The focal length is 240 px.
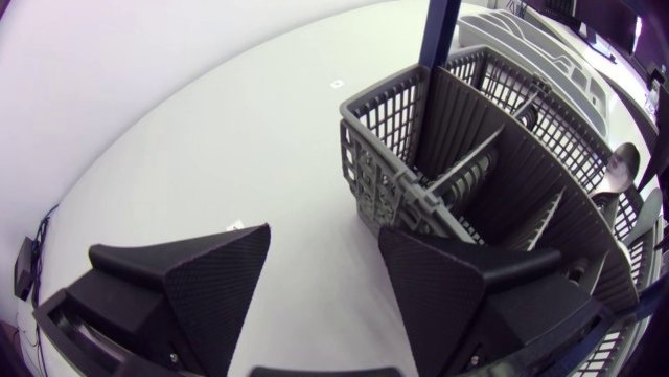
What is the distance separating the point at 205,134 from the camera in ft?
1.01

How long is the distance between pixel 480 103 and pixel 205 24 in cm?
49.4

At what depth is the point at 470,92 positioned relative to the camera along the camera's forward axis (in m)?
0.12

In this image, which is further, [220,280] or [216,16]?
[216,16]

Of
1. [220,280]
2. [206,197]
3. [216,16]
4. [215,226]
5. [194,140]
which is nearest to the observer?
[220,280]

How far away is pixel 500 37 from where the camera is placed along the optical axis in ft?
1.02

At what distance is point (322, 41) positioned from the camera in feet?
1.37

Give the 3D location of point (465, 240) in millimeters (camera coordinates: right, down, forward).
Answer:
(48, 23, 68)

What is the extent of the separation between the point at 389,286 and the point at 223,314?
0.455ft

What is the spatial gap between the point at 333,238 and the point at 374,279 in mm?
50

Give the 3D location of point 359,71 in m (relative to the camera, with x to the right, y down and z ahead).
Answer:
(0.052, -0.150, 0.334)

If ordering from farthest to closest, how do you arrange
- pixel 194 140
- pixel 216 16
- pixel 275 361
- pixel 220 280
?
pixel 216 16, pixel 194 140, pixel 275 361, pixel 220 280

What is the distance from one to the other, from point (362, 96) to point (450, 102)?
0.06 metres

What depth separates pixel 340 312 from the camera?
0.16m

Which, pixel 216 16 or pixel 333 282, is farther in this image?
pixel 216 16

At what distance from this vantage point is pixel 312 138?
0.879 ft

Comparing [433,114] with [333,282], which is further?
[333,282]

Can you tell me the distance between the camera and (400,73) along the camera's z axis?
0.13m

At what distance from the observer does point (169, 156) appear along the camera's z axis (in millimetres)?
296

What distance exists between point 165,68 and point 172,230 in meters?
0.35

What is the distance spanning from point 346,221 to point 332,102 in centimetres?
16.5

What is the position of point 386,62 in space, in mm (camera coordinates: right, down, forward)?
(98, -173, 341)

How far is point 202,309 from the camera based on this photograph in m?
0.05
